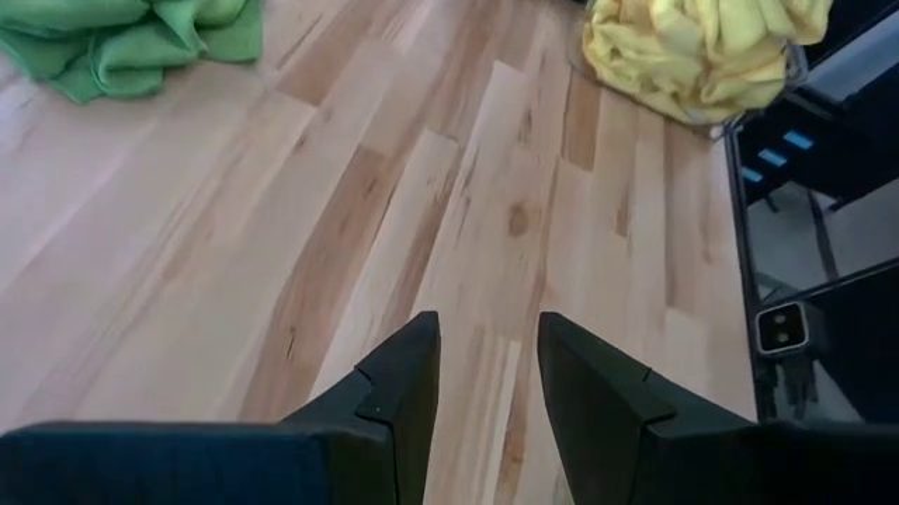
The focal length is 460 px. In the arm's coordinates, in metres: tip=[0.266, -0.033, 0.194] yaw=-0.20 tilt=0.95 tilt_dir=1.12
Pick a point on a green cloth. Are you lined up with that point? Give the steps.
Green cloth: pixel (94, 46)
Going straight down, the gripper lands at: (360, 458)
Gap right in the picture ≈ -0.228 m
Gap up in the picture ≈ 0.263 m
Picture right, in the arm's axes = (cos(yaw), sin(yaw)) = (cos(-0.20), sin(-0.20)) = (0.980, -0.199)
Picture up, in the arm's axes = (-sin(yaw), cos(yaw)) = (0.199, 0.980)
Move = gap right · picture right + gap up · picture up = -0.228 · (0.980, -0.199) + 0.263 · (0.199, 0.980) = (-0.171, 0.303) m
Goal = tip + move = (0.266, -0.033) + (-0.171, 0.303) = (0.095, 0.270) m
Distance to move = √((-0.171)² + 0.303²) = 0.348 m
Lined up (within 0.02 m)? 0.348 ≥ 0.02, so no
